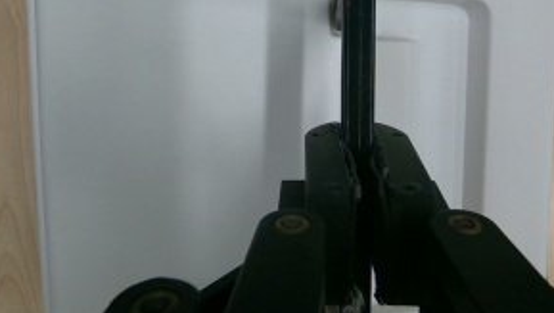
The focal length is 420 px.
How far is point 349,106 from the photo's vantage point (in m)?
0.094

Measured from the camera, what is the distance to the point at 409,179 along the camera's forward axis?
80mm

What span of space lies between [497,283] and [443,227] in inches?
0.58

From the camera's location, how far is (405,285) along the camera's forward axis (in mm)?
79

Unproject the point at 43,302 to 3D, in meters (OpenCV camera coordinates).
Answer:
(-0.147, 0.092, 0.284)

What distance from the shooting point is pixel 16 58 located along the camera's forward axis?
0.267 meters

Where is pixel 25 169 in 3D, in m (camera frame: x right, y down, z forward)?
(-0.155, 0.008, 0.275)

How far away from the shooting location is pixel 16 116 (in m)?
0.271

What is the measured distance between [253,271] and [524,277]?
0.128 feet

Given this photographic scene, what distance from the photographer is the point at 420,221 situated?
7.6cm

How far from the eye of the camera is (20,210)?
276mm

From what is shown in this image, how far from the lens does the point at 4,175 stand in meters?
0.273

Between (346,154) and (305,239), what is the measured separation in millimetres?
30

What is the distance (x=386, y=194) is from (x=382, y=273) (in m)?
0.015
